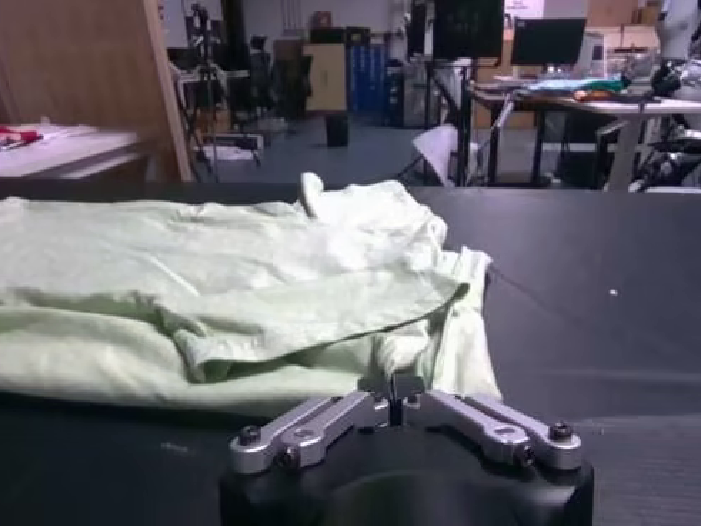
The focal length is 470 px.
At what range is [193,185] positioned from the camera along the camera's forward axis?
2.172 ft

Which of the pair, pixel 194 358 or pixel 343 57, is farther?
pixel 343 57

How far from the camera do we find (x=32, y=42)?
4.616 feet

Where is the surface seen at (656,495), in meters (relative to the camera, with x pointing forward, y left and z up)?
(0.187, -0.127, -0.096)

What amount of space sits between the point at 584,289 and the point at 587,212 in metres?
0.195

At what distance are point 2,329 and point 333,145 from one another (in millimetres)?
5104

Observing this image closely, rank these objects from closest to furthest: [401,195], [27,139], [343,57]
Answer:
[401,195] → [27,139] → [343,57]

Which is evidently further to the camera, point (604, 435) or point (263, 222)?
point (263, 222)

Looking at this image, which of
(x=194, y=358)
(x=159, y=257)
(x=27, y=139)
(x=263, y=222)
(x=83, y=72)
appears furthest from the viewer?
(x=83, y=72)

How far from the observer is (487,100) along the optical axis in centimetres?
210.3

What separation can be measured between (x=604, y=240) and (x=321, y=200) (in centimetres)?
29.9

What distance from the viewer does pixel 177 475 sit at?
0.208 metres

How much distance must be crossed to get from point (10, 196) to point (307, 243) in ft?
1.552

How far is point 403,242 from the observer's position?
1.383 feet

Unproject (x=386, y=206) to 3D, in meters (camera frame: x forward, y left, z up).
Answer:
(0.537, -0.041, 0.064)

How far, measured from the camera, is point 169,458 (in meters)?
0.218

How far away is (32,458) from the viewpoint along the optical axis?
0.222 meters

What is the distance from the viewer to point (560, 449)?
0.453ft

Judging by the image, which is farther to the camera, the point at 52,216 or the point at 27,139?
the point at 27,139

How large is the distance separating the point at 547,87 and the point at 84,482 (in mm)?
1878

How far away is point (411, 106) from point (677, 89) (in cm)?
417.6

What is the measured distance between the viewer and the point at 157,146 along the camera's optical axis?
128.5 cm

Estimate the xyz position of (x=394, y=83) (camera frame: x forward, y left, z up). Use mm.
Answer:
(6204, -588, 2358)
